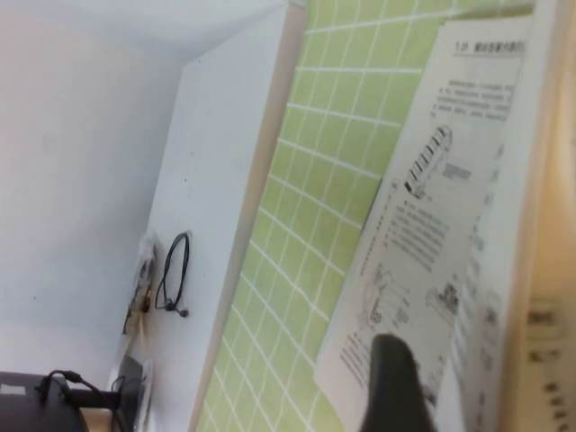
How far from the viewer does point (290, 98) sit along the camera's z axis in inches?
23.73

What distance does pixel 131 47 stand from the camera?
1.247 metres

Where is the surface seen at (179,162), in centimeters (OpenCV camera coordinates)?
(-20.5, -12.6, 105.1)

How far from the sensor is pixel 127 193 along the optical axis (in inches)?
57.43

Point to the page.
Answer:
[544, 298]

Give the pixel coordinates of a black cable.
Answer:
(175, 271)

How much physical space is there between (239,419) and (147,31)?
79.6cm

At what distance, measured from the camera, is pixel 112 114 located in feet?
4.532

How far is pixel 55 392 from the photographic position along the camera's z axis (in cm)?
100.2

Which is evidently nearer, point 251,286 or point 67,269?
point 251,286

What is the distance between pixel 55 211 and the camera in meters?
1.428

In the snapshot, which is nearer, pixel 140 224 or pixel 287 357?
pixel 287 357

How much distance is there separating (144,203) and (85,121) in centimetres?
25.7

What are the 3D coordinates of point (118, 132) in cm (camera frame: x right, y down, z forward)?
(-42.8, -24.3, 140.1)

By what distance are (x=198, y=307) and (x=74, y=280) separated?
2.834ft

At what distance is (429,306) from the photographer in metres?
0.296

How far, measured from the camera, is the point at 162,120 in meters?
1.416

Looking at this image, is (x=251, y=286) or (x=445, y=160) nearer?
(x=445, y=160)

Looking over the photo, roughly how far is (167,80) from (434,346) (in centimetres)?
124.5
